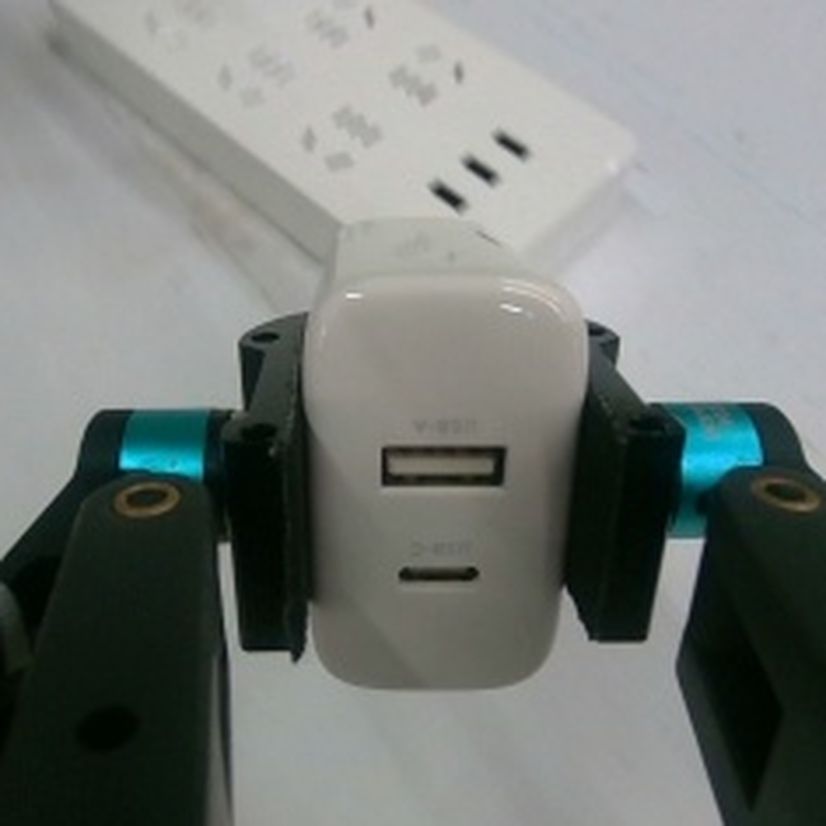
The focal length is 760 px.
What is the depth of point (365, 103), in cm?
24.2
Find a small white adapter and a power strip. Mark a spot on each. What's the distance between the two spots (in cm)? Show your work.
Small white adapter: pixel (446, 337), depth ≈ 8.9 cm
Power strip: pixel (362, 117), depth ≈ 24.0 cm
Offset in the image plane ≈ 8.6 cm
Depth offset = 24.0 − 8.9 = 15.1 cm
Straight-line distance = √(offset in the image plane² + depth offset²) = √(8.6² + 15.1²) = 17.4 cm
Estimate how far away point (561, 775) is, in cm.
17.9
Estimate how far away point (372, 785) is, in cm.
18.1
